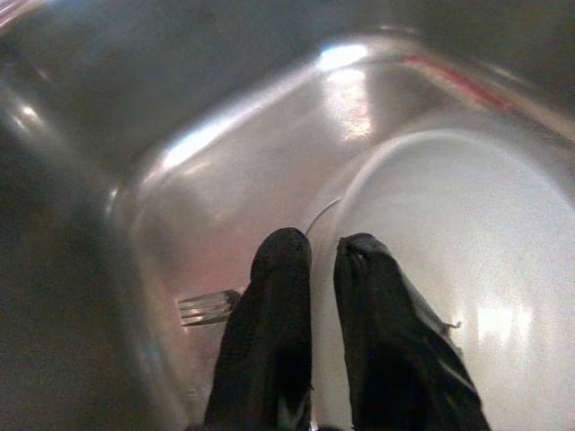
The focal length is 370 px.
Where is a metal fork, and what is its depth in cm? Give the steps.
Position in the image: (208, 308)
Opposite edges: (208, 294), (212, 323)
Span in pixels = √((212 - 208)² + (323 - 294)²) = 29 px
Physical span ≈ 2.1 cm
Distance from the camera = focal length × physical span / span in pixels = 370 × 2.1 / 29 = 26.8 cm
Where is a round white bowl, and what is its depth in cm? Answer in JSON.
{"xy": [449, 270], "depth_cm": 15.4}
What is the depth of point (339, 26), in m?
0.31
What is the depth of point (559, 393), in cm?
13.9
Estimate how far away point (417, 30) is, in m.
0.30
